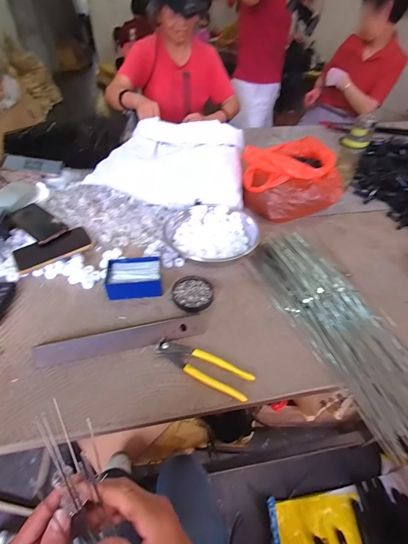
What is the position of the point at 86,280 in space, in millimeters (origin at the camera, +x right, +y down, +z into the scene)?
(-249, 18, 588)

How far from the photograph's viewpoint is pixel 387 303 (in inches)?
23.26

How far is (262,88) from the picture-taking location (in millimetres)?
1615

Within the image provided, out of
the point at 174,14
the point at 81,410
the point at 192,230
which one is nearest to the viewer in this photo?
the point at 81,410

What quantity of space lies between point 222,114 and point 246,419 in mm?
1378

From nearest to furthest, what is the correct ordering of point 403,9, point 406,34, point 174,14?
point 174,14 < point 403,9 < point 406,34

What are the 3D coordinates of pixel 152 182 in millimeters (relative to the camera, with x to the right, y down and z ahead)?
(-150, -259, 802)

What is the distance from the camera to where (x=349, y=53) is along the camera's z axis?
1.564 m

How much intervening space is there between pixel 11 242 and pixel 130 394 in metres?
0.487

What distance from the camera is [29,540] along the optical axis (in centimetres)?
25.4

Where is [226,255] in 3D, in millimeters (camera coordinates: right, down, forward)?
(48, -36, 607)

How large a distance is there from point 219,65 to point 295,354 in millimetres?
1435

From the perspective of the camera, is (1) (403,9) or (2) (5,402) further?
(1) (403,9)

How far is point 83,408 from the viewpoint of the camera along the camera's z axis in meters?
0.413

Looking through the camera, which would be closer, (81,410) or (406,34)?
(81,410)

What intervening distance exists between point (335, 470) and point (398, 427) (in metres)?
0.814

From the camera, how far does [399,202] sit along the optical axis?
851 millimetres

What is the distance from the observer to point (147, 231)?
0.721 m

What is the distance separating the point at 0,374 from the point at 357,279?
72.8cm

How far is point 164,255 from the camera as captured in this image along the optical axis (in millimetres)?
651

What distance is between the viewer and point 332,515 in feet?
3.043

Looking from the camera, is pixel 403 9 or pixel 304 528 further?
pixel 403 9

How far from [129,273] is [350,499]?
3.614 feet
